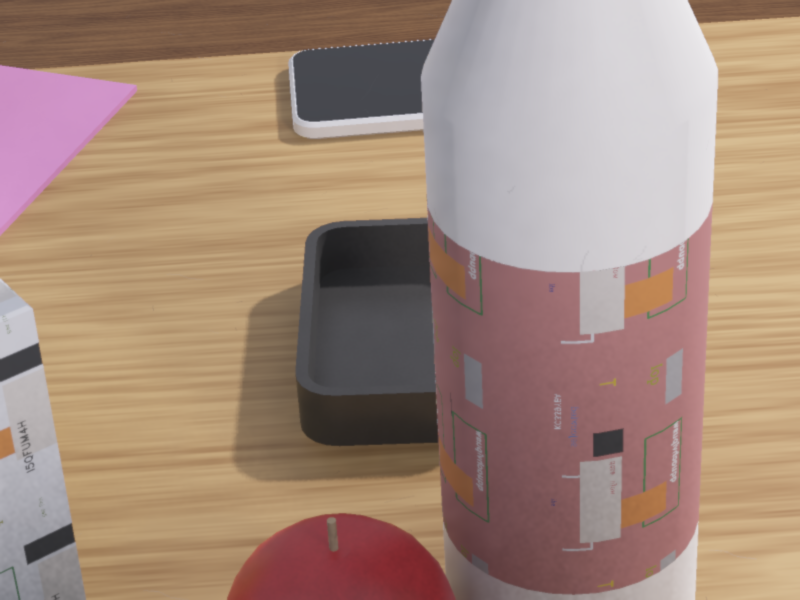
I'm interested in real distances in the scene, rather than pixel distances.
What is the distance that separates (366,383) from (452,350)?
17.5 cm

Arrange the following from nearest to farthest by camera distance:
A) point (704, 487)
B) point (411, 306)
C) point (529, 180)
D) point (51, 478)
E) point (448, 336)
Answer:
point (51, 478) → point (529, 180) → point (448, 336) → point (704, 487) → point (411, 306)

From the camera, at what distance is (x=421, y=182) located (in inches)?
33.32

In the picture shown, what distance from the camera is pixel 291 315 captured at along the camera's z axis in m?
0.773

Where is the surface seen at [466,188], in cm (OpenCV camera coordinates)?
(1.7, -2.8, 52.1)

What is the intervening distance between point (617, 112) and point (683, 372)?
0.291ft

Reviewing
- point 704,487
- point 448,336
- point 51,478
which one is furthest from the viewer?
point 704,487

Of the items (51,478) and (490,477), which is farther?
(490,477)

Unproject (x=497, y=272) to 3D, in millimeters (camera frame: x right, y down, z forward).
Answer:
(25, -7, 528)

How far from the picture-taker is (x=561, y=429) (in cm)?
55.0

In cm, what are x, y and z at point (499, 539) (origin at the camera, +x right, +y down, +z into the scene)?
(2.8, 6.7, 58.1)

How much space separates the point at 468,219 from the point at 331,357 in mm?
227

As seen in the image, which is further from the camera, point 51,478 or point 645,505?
point 645,505

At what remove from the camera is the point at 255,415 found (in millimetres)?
724

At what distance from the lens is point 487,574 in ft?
1.945

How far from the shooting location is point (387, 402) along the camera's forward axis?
697 millimetres

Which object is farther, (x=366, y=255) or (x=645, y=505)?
(x=366, y=255)

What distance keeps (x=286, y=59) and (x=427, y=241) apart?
0.617ft

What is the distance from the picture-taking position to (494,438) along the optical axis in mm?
561

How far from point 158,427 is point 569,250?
246 millimetres

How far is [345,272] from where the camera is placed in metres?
0.789

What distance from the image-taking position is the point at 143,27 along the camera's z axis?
271.9 centimetres

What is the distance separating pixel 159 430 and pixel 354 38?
1.982m
